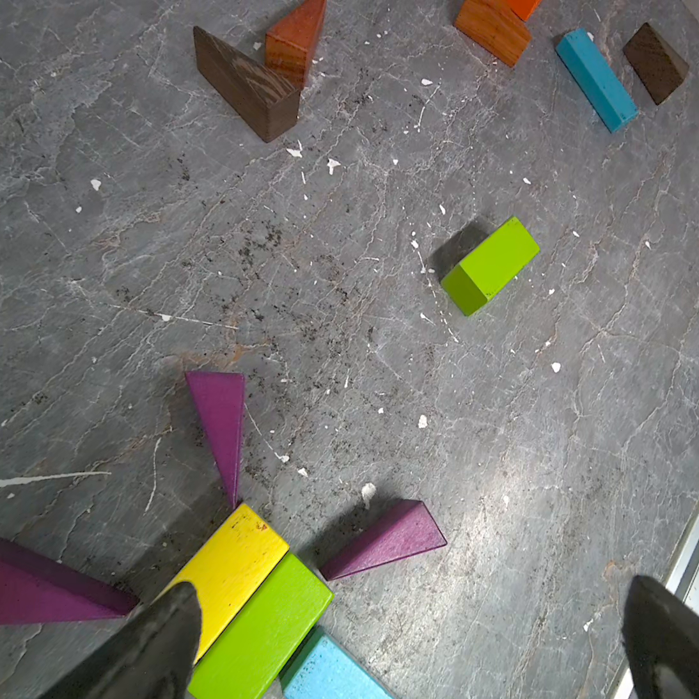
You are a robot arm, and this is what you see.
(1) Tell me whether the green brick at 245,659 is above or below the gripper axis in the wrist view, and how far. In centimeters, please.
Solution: down: 9.7 centimeters
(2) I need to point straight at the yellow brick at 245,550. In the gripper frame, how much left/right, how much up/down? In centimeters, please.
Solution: left: 7.4 centimeters, down: 6.6 centimeters
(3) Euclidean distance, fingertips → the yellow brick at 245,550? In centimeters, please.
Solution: approximately 12.3 centimeters
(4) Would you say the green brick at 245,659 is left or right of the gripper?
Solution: left
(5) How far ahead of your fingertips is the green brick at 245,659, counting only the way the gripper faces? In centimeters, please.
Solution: approximately 4.6 centimeters
